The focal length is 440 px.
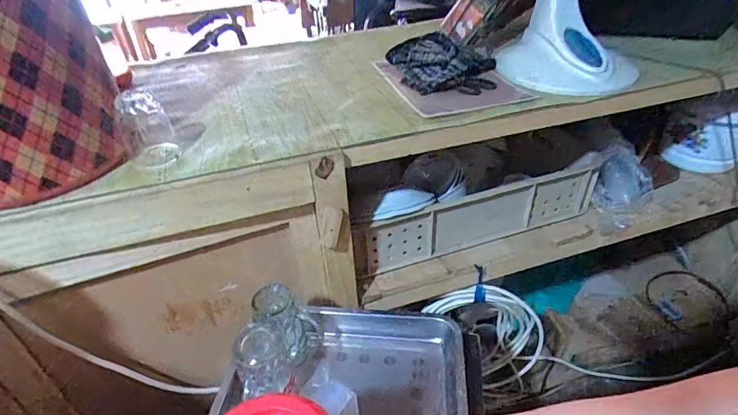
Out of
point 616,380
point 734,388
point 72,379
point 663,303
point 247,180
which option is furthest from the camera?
point 663,303

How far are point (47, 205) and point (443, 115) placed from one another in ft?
1.94

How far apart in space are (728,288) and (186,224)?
167.2 cm

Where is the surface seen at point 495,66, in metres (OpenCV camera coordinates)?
(0.260, -0.290, 0.914)

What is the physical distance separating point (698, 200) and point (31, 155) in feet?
4.59

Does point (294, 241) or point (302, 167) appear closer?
point (302, 167)

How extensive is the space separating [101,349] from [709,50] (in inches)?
55.62

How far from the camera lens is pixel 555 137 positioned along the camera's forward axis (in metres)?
1.05

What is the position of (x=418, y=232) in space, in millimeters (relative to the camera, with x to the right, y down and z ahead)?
(98, 50, 884)

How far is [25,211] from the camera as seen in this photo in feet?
1.89

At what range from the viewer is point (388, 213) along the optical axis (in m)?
0.83

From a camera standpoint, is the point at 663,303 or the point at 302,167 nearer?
the point at 302,167

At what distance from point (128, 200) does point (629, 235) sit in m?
1.06

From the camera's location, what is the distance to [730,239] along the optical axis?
1439mm

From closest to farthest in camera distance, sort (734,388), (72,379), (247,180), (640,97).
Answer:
(734,388) < (247,180) < (72,379) < (640,97)

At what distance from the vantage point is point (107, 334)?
2.402 feet

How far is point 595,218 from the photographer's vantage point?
1.02 m

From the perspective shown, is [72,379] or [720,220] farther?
[720,220]

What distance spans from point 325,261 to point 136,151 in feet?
1.14

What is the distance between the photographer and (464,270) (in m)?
0.92

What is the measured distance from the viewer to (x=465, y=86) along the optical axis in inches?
33.14

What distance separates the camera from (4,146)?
0.54 m

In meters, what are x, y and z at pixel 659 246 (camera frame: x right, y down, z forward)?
(0.982, 0.130, 1.500)
